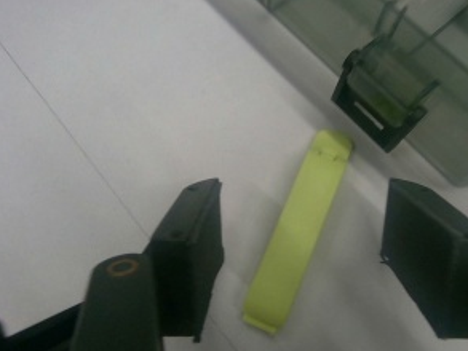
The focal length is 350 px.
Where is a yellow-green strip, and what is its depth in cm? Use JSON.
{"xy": [277, 281], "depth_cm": 9.8}
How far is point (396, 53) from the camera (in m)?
0.088
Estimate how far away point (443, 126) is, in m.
0.094
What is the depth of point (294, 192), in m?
0.105
